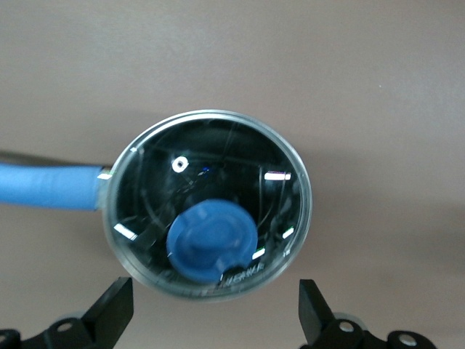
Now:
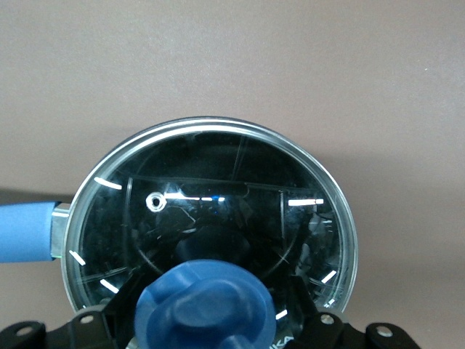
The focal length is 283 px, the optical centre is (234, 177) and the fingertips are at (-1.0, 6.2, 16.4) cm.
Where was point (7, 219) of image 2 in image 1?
[69, 178]
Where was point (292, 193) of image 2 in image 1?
[269, 168]
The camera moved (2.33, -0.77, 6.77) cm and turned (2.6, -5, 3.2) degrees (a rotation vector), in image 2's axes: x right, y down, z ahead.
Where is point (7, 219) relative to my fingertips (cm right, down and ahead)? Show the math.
In image 1: (69, 178)
Lens distortion: small
Without the rotation = (69, 178) rotated by (-2.6, 5, -3.2) degrees = (101, 199)
Disparity in x = 101 - 7 = 94 px
Pixels from centre = 101 - 234 = -133 px
Depth = (focal length × move right - pixels from centre × move ahead) / disparity = (283 × 2.33 - (-133) × 6.77) / 94 = (659.39 - (-900.41)) / 94 = 1559.8 / 94 = 16.6 cm
Right of the camera ≈ -13.5 cm
Down from the camera ≈ 2.5 cm
From the fingertips = (right, down, depth) - fingertips = (-13.5, 2.5, 16.6) - (-1.0, 6.2, 16.4) = (-12.5, -3.7, 0.2) cm
Between the fingers? no
